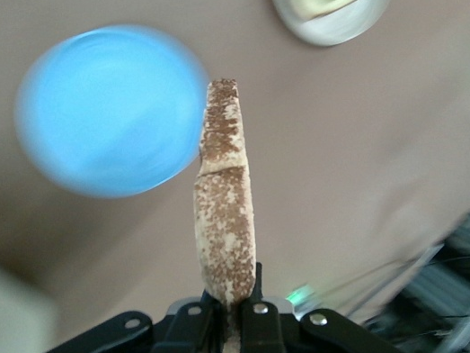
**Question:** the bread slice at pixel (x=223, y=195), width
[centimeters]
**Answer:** About 2.0 cm

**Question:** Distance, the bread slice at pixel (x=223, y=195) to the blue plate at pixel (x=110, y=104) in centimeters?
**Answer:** About 34.4 cm

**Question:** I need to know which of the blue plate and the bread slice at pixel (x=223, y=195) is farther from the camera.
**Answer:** The blue plate

